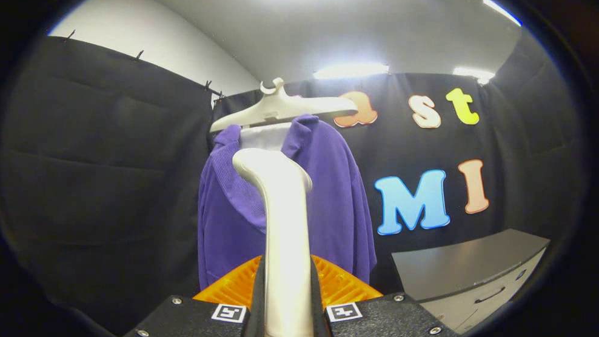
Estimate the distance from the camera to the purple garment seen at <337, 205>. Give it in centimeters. 33.7 cm.
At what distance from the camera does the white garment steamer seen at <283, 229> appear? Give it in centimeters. 12.4 cm.
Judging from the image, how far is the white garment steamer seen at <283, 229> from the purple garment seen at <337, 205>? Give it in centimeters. 22.8 cm.
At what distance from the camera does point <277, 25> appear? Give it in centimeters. 169.2 cm.
